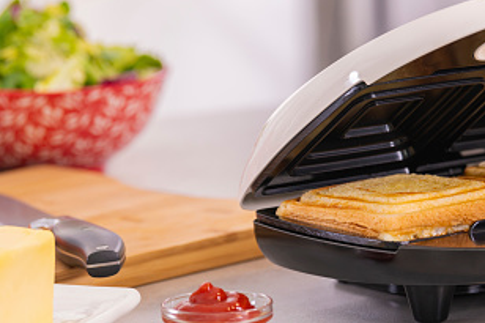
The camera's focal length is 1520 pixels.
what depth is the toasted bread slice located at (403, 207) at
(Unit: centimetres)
I'd estimate 75 cm.
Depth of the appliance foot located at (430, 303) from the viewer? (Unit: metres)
Roughly 0.76 m from the viewpoint.
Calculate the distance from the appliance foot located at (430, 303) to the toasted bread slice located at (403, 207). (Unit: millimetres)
About 50 mm.
